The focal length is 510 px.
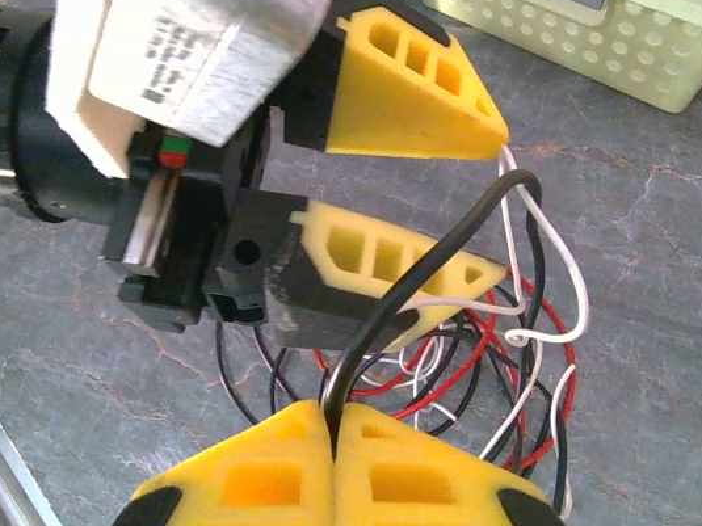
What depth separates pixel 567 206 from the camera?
0.986 feet

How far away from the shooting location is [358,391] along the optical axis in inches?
10.99

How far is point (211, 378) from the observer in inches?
12.28

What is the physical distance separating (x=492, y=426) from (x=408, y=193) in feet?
0.477

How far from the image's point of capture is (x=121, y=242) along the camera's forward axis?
11.1cm

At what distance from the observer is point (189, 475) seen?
0.221ft

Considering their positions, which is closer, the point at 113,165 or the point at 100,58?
the point at 100,58

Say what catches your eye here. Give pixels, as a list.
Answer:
- black cable (416,276)

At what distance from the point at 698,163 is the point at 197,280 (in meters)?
0.294

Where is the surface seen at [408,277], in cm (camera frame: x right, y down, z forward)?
(1.1, 0.3, 9.6)

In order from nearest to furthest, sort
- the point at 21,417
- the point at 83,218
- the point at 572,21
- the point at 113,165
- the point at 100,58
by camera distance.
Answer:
1. the point at 100,58
2. the point at 113,165
3. the point at 83,218
4. the point at 572,21
5. the point at 21,417

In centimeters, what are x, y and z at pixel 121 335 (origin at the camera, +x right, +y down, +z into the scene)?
(-15.2, 4.7, 33.6)

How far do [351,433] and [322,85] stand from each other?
10.9cm

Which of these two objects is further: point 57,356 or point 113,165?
point 57,356

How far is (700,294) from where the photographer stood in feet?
0.883

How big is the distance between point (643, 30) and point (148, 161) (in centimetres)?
26.5

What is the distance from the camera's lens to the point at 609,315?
0.275m

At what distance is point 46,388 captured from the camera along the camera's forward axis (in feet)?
1.097
